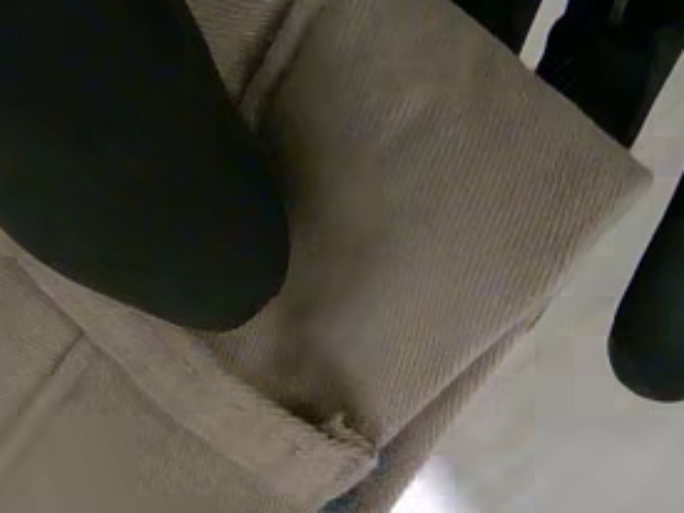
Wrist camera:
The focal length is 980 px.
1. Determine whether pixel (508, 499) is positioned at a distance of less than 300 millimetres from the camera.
No
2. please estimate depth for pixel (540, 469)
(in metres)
About 0.54 metres.
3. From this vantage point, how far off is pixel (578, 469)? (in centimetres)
It's roughly 53 centimetres from the lens.
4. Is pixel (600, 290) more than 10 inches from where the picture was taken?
Yes
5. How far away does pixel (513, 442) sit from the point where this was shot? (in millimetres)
Maybe 546 millimetres.
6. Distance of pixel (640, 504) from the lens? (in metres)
Roughly 0.51 metres from the viewpoint.
